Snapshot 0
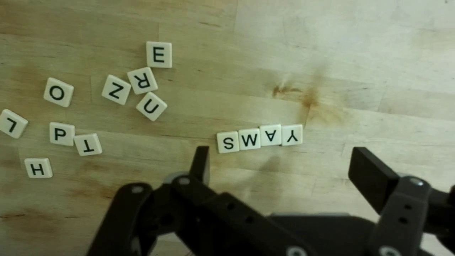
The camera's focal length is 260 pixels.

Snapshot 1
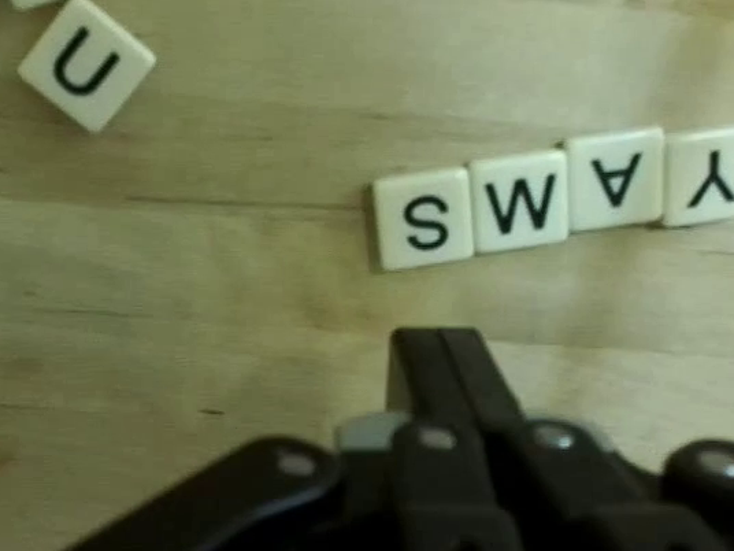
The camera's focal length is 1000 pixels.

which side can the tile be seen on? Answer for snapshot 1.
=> left
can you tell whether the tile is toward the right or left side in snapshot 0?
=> left
